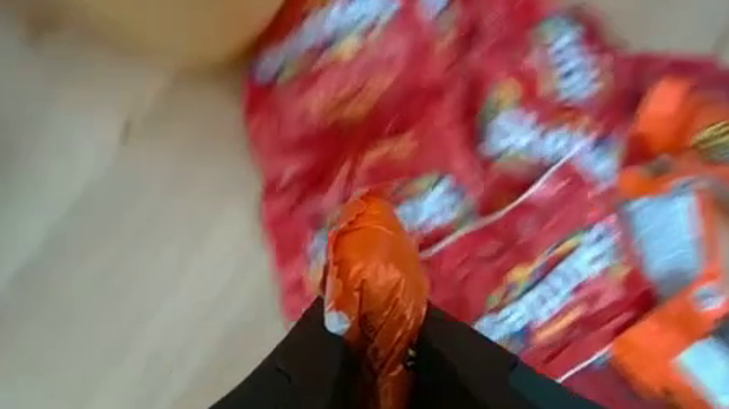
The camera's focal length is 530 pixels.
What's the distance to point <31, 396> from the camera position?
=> about 17.2cm
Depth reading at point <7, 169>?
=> about 18.6cm
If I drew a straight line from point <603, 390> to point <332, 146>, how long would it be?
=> about 13.9cm
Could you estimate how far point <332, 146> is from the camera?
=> about 20.0cm
